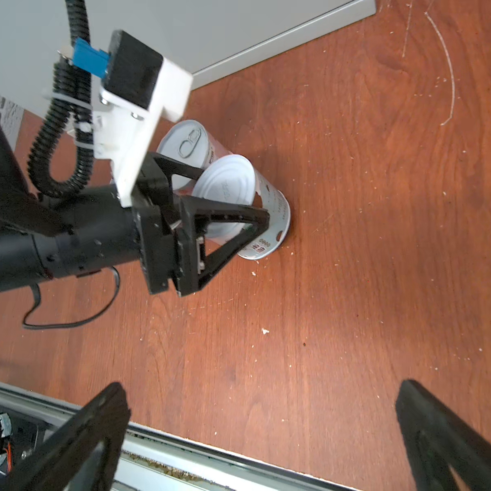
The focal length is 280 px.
finger alignment to the white-ended can @ <222, 182> - 1.2 inches to the left, 0.8 inches up
the white-ended can @ <222, 182> ahead of fingertips along the approach axis - 7.1 inches
